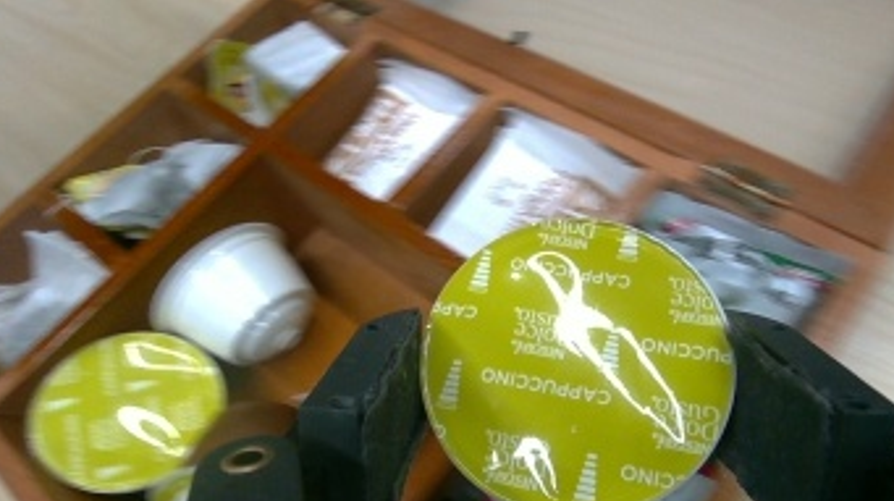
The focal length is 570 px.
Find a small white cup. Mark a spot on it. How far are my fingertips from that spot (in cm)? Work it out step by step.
Where the fingertips would meet: pixel (562, 355), depth ≈ 11.2 cm
Small white cup: pixel (234, 292), depth ≈ 18.9 cm
Forward = object depth − fingertip depth = 18.9 − 11.2 = 7.7 cm
Right of the fingertips ≈ -10.3 cm
Down from the fingertips ≈ -1.5 cm
Total distance = √(forward² + right² + down²) = √(7.7² + (-10.3)² + (-1.5)²) = 12.9 cm
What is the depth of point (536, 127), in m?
0.192
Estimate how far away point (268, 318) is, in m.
0.193
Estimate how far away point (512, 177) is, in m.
0.191
